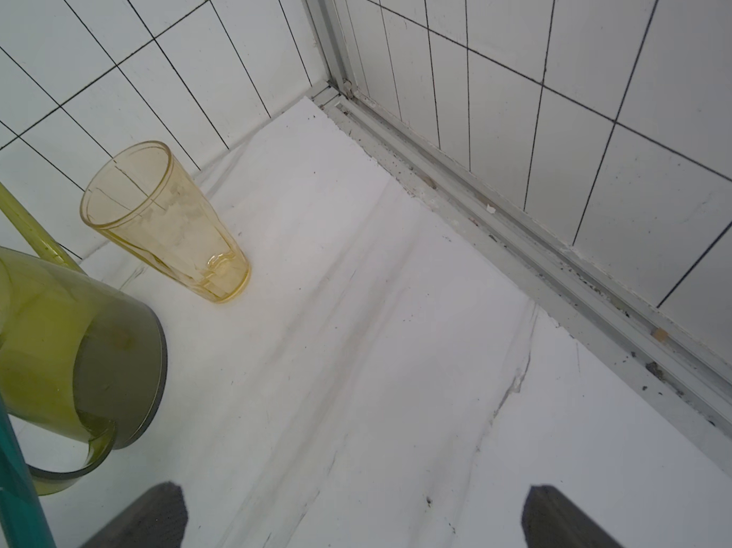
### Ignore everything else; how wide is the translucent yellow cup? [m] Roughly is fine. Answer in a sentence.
The real-world width of the translucent yellow cup is close to 0.07 meters.

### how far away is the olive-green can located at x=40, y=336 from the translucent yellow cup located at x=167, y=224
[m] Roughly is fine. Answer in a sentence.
Going straight from the translucent yellow cup to the olive-green can covers 0.12 meters.

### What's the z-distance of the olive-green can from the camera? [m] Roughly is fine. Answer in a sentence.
From the viewpoint of this photo, the olive-green can is 0.27 meters away.

